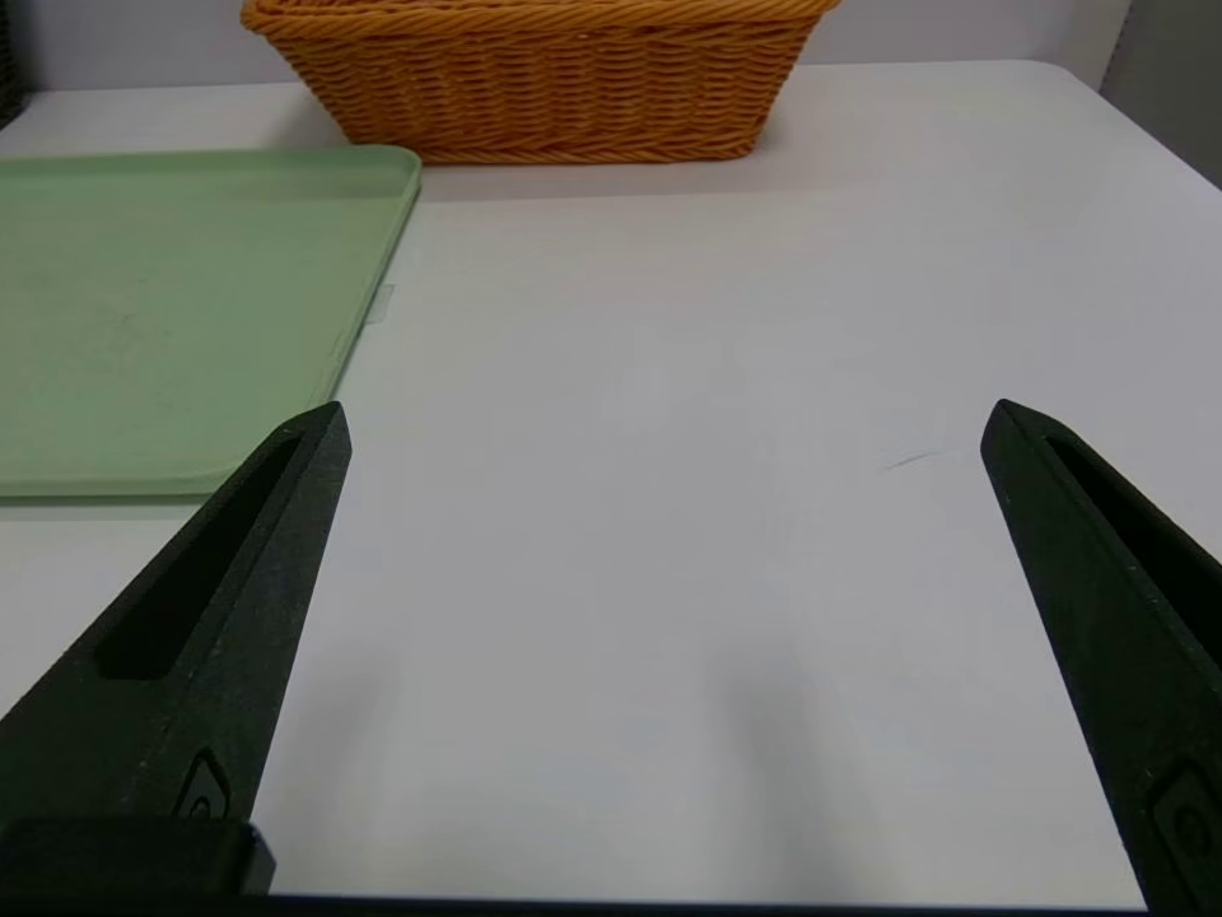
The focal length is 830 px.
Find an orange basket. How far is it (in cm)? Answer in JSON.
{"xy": [475, 80], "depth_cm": 41.2}
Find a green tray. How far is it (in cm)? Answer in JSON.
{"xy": [61, 322], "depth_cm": 34.4}
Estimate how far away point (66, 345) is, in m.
0.33
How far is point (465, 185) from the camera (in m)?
0.44
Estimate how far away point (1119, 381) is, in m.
0.29
